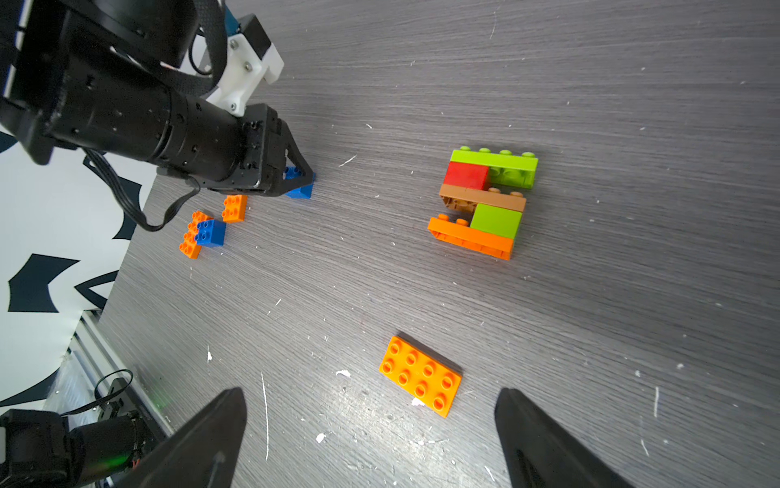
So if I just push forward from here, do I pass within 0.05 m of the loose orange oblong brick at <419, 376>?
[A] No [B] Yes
A

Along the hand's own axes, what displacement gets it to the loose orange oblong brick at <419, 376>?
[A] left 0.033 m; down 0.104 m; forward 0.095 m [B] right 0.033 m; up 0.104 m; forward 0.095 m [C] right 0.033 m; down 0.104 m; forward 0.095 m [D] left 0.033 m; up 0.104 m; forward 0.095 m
C

